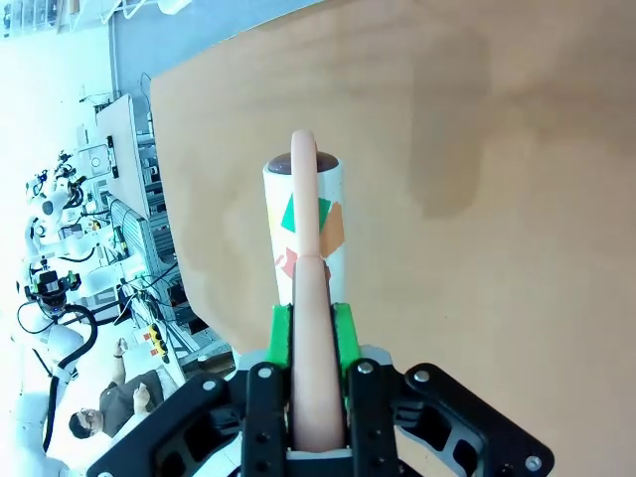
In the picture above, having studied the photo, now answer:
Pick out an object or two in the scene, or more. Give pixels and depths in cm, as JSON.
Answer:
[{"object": "roller drum", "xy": [305, 224], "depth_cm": 17.2}, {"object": "table", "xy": [477, 198], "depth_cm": 25.8}]

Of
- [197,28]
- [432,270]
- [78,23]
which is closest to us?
[432,270]

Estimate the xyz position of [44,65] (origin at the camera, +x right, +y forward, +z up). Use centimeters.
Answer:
(-379.2, 344.6, 248.4)

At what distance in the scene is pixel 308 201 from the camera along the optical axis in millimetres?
170

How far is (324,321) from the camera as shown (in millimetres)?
137

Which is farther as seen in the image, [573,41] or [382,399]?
[573,41]

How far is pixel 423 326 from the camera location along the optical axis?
0.336 m

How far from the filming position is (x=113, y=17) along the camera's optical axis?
152.14 inches

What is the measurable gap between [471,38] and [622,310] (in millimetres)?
227

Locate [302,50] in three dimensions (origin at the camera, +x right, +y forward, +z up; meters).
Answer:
(-0.017, 0.343, 0.207)

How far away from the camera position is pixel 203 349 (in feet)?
7.081

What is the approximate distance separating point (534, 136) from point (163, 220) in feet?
5.816

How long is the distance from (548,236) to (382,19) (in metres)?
0.222

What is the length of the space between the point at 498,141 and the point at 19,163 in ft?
17.868

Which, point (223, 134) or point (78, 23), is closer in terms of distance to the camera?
point (223, 134)

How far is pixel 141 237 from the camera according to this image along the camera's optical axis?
1662 mm

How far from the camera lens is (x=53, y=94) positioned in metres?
3.677

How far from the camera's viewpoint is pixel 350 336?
13.0 cm
